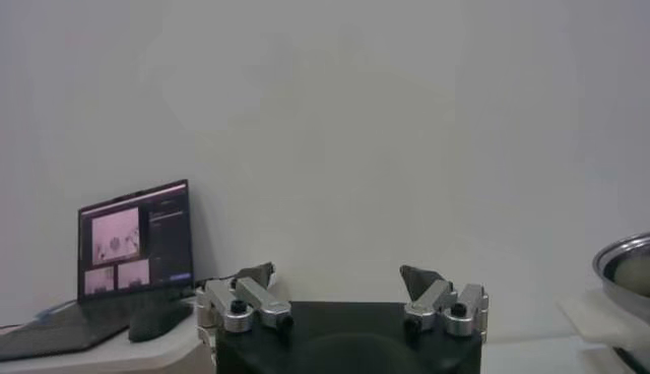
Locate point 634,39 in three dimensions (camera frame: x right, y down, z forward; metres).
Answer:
(0.510, -0.246, 0.550)

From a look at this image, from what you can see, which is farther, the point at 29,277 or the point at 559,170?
the point at 29,277

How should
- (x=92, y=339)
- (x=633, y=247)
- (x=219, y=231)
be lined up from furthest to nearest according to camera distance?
(x=219, y=231)
(x=92, y=339)
(x=633, y=247)

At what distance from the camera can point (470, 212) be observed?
2.075 ft

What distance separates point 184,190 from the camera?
773mm

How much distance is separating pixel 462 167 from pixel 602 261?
1.008 ft

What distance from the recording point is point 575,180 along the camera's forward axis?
1.913ft

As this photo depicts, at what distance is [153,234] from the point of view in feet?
2.576

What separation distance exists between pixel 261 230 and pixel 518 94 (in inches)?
22.85

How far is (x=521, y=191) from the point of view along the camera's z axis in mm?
608

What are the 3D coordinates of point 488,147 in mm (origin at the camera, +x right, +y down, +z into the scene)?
(301, -75, 620)

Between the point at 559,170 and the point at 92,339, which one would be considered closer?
the point at 92,339

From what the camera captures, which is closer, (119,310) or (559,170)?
(559,170)

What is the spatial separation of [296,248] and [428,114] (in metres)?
0.389

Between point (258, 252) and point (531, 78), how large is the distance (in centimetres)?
64.4

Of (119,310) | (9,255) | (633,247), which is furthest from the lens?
(9,255)

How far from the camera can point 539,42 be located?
58.9cm

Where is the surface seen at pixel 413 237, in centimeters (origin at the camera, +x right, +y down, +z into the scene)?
(17.3, 9.7, 66.3)

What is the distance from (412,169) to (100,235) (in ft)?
2.580

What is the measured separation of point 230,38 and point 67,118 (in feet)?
1.748

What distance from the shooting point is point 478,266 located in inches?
24.94

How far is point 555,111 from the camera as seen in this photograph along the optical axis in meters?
0.586

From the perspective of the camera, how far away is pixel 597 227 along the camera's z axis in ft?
1.895
